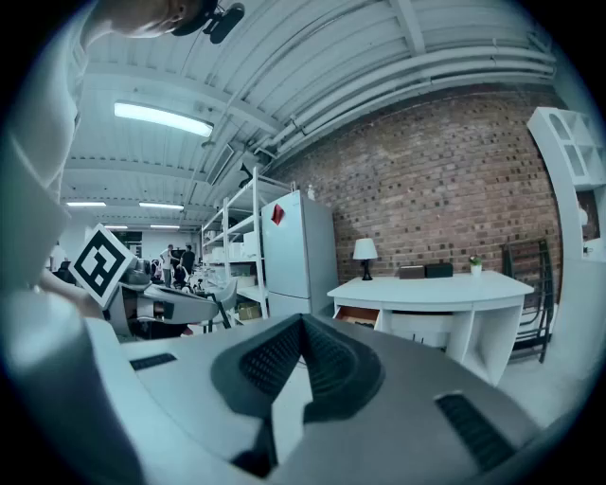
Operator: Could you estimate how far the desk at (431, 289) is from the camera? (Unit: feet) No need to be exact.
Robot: The desk at (431, 289) is at a depth of 2 feet.
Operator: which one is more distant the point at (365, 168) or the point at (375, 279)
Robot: Between the point at (365, 168) and the point at (375, 279), the object deeper in the scene is the point at (365, 168).
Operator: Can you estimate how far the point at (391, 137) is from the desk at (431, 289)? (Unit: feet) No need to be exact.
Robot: The distance of the desk at (431, 289) from the point at (391, 137) is about 5 feet.
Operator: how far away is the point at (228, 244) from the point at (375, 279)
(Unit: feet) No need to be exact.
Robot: The distance from the point at (375, 279) to the point at (228, 244) is 7 feet.
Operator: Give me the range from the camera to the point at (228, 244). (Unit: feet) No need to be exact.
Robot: The scene depth at the point at (228, 244) is 7 feet.
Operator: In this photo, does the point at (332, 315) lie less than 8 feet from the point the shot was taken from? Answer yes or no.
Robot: Yes
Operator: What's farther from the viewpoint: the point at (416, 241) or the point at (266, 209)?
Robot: Comparing the point at (266, 209) and the point at (416, 241), the more distant object is the point at (266, 209).
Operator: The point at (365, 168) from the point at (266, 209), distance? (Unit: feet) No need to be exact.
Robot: A straight line from the point at (365, 168) to the point at (266, 209) would be 4 feet long.
